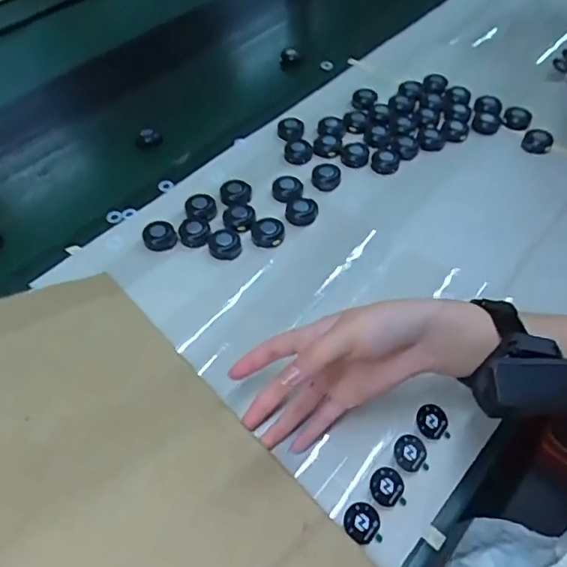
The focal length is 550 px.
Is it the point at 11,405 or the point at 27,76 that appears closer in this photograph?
the point at 11,405

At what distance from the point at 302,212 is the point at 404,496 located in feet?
0.887

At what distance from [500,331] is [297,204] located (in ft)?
0.790

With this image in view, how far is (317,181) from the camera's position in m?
0.548

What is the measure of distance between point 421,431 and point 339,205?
0.764ft

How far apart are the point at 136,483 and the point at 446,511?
0.203 m

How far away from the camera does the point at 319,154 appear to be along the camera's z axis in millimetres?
577

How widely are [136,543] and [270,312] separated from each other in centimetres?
21.2

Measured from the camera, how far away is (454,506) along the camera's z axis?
0.371m

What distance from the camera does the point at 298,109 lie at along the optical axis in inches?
23.88

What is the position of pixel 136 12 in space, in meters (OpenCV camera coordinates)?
(-0.289, -0.535, 1.086)

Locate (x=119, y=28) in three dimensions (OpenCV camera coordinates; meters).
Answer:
(-0.337, -0.524, 1.134)

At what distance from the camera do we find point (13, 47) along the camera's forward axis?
45.22 inches

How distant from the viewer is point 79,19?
1.115 metres

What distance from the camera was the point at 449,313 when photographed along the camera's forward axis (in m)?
0.358

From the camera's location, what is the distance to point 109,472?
0.340 meters

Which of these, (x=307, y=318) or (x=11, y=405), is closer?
(x=11, y=405)

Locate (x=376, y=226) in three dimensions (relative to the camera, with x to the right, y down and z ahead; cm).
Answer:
(8.8, -5.4, 52.1)

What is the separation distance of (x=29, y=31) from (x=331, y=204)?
3.044 ft

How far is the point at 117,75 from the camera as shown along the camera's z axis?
1.250 meters

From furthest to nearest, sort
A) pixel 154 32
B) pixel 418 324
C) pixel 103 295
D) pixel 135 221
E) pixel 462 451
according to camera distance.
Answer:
pixel 154 32 > pixel 135 221 > pixel 103 295 > pixel 462 451 > pixel 418 324

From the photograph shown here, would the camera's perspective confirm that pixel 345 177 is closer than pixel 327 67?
Yes

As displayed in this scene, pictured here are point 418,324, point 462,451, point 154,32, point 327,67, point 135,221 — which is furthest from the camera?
point 154,32
